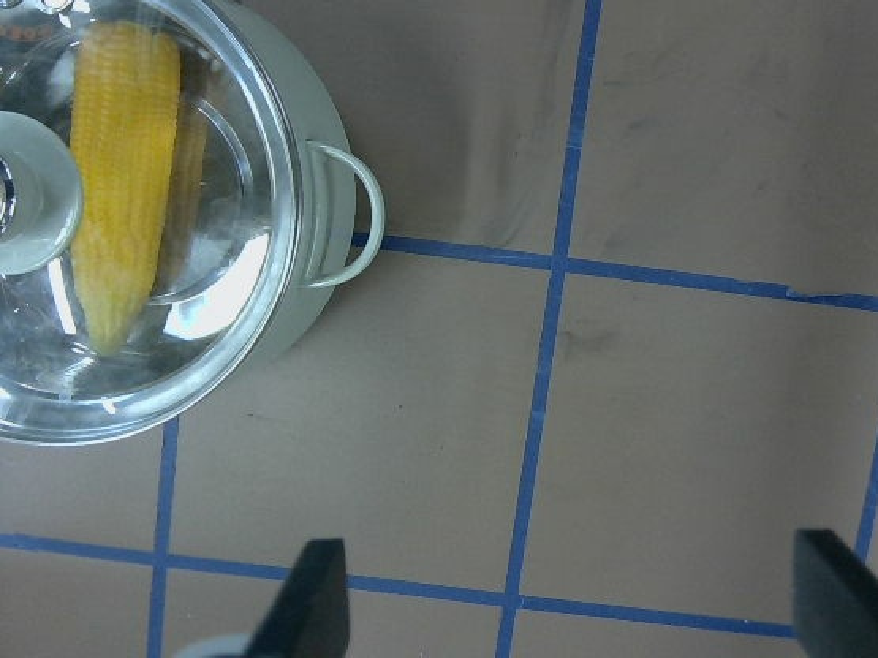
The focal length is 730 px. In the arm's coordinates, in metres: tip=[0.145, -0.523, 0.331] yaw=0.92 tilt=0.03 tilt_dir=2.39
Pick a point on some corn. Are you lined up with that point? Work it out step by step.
Corn: pixel (128, 64)
Going straight down, the gripper lands at: (528, 334)
Error right in the image ≈ -0.204 m
Error up in the image ≈ 0.157 m
Image right, in the arm's axes = (cos(yaw), sin(yaw)) = (cos(0.92), sin(0.92)) = (0.606, 0.796)
Image up, in the arm's axes = (-sin(yaw), cos(yaw)) = (-0.796, 0.606)
Move = error right × image right + error up × image up = -0.204 × (0.606, 0.796) + 0.157 × (-0.796, 0.606) = (-0.249, -0.067) m
Target = tip + move = (0.145, -0.523) + (-0.249, -0.067) = (-0.104, -0.590) m
Distance to move = √((-0.249)² + (-0.067)²) = 0.258 m
Lined up (within 0.02 m)? 0.258 ≥ 0.02, so no
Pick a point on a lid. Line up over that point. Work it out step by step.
Lid: pixel (149, 182)
Going straight down, the gripper lands at: (528, 334)
Error right in the image ≈ -0.197 m
Error up in the image ≈ 0.097 m
Image right, in the arm's axes = (cos(yaw), sin(yaw)) = (cos(0.92), sin(0.92)) = (0.606, 0.796)
Image up, in the arm's axes = (-sin(yaw), cos(yaw)) = (-0.796, 0.606)
Move = error right × image right + error up × image up = -0.197 × (0.606, 0.796) + 0.097 × (-0.796, 0.606) = (-0.197, -0.098) m
Target = tip + move = (0.145, -0.523) + (-0.197, -0.098) = (-0.052, -0.621) m
Distance to move = √((-0.197)² + (-0.098)²) = 0.220 m
Lined up already (within 0.02 m)? 0.220 ≥ 0.02, so no
